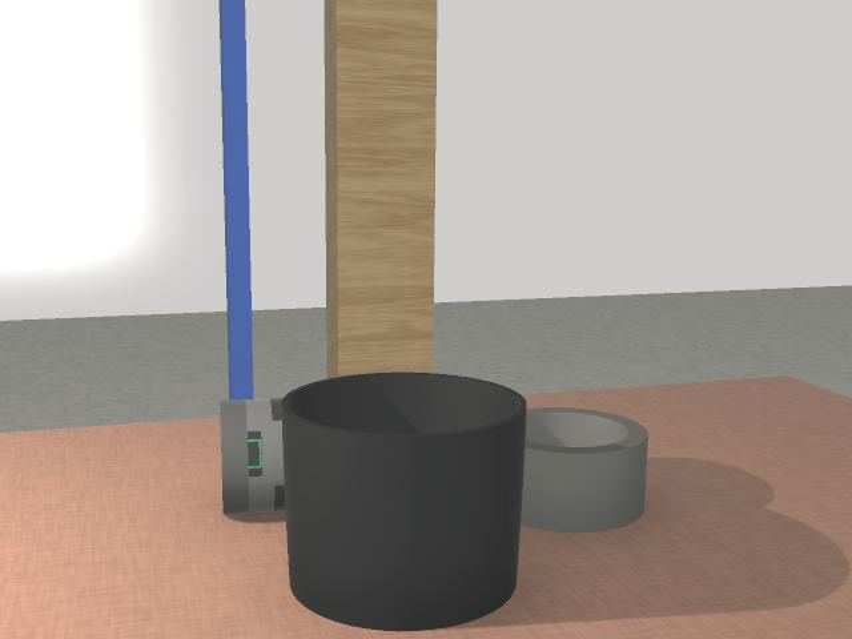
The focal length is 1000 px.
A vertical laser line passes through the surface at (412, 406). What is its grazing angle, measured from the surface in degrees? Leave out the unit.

1

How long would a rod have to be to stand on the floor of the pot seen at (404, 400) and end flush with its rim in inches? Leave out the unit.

3.6

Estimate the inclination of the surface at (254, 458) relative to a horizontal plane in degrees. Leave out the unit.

75

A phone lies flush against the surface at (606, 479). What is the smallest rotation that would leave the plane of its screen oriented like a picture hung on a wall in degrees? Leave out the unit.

0

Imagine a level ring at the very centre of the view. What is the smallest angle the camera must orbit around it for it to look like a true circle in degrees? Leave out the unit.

80

